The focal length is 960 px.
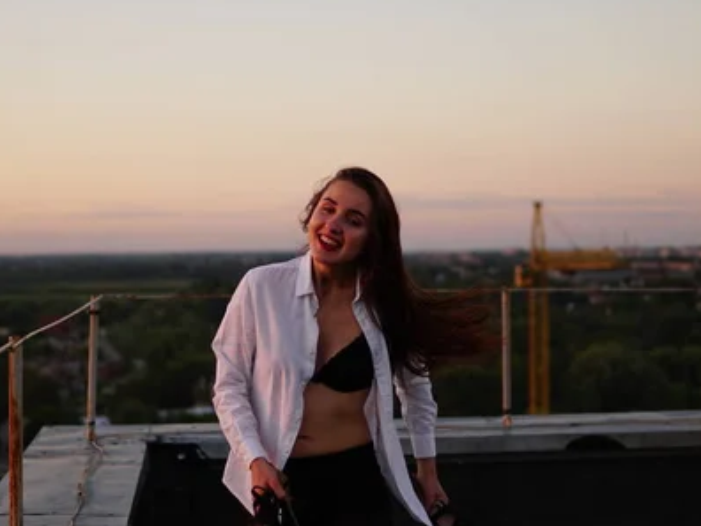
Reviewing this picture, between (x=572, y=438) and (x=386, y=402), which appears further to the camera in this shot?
(x=572, y=438)

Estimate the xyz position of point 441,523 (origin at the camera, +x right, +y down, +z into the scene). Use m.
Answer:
(0.24, 0.67, 2.48)

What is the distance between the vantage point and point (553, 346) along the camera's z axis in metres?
34.7

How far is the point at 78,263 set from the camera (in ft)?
113

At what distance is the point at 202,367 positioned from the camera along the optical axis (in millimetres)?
17459

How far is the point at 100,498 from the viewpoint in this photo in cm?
350

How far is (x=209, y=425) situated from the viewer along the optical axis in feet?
15.5

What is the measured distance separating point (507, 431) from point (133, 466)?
1843mm

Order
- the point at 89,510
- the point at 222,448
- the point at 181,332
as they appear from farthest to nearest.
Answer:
the point at 181,332, the point at 222,448, the point at 89,510

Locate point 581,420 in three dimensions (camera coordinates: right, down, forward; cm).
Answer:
(122, 83, 507)

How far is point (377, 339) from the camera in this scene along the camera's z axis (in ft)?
7.70

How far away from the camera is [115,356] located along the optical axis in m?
19.3

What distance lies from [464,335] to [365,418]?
1.33ft

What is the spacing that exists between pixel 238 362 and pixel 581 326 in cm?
1472

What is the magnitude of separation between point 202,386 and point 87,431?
705 inches

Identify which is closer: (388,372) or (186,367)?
(388,372)

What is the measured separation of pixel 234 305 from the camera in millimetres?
2250

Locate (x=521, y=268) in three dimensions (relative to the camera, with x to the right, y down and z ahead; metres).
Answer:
(9.77, 0.31, 55.02)

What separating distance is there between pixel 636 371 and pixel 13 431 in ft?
53.0

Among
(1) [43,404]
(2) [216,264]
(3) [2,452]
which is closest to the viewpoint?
(2) [216,264]

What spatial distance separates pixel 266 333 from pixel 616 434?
3.08 meters

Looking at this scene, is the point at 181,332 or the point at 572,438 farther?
the point at 181,332

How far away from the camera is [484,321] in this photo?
2.62 meters
